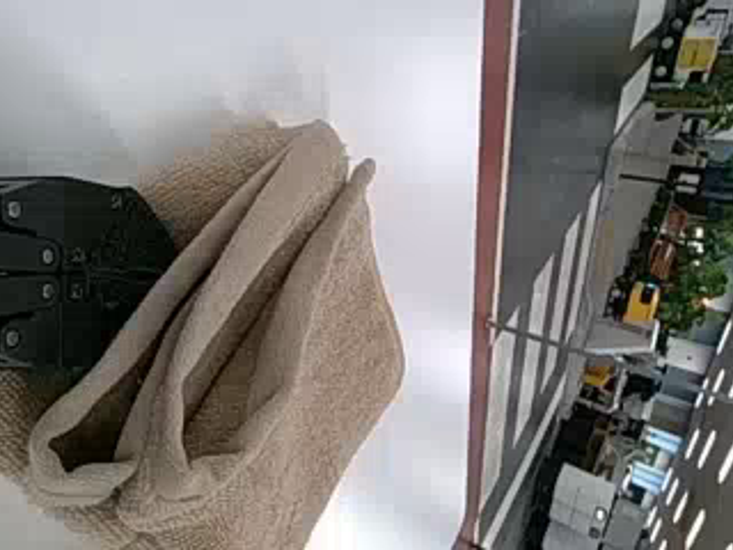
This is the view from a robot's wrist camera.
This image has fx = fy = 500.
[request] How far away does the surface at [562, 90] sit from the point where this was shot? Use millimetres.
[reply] The camera is 3246 mm from the surface at [562, 90].
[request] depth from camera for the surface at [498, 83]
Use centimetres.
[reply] Somewhere near 239.9 cm.
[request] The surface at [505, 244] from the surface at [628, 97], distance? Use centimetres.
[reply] My estimate is 303.5 cm.
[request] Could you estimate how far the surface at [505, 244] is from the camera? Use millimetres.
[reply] Estimated at 3091 mm.
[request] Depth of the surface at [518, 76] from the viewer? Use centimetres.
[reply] 259.2 cm or so.
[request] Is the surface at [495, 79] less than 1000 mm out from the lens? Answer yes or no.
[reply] no
